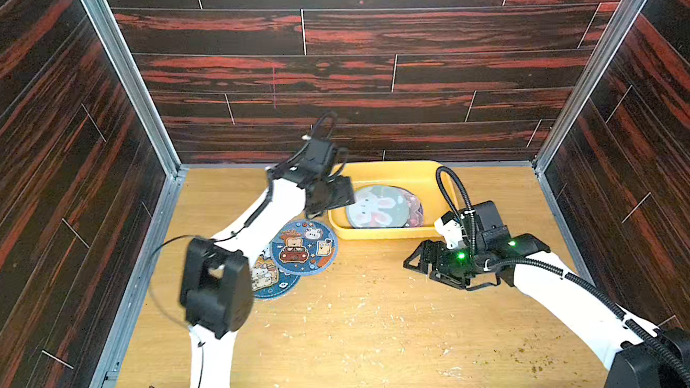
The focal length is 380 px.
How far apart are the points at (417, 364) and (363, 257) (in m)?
0.290
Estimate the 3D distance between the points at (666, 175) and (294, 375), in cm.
87.4
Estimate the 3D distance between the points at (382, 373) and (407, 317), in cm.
14.3
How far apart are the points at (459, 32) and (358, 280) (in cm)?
64.6
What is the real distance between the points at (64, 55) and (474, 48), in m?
0.908
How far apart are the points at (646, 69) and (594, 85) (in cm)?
17.5
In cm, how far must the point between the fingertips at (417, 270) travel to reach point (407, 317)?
13.8
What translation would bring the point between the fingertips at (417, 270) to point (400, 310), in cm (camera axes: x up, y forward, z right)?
-11.0, 8.7, -2.3
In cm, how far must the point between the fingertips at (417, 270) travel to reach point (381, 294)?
14.9
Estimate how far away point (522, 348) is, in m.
0.862
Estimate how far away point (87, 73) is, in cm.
84.8
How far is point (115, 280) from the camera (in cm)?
95.1
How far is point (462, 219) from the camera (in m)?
0.699
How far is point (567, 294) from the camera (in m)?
0.512
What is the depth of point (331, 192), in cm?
81.7
